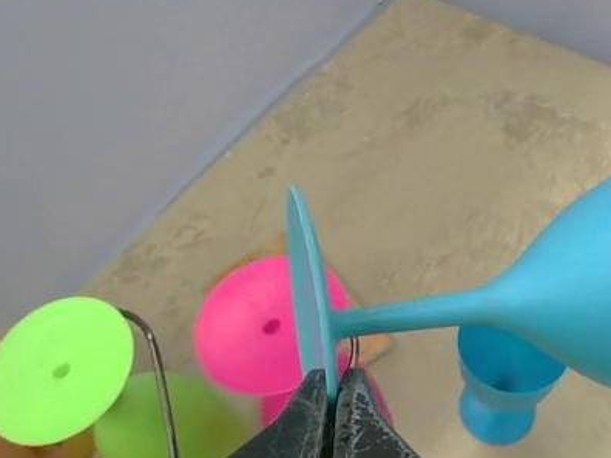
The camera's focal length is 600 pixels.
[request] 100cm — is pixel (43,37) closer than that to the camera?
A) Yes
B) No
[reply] A) Yes
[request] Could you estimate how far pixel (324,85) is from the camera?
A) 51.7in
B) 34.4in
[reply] B) 34.4in
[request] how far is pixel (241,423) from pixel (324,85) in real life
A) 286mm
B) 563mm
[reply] B) 563mm
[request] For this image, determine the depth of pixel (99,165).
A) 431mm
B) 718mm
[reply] B) 718mm
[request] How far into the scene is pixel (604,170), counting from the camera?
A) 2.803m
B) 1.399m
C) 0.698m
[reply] C) 0.698m
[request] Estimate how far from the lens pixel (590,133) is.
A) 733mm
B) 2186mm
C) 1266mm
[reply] A) 733mm
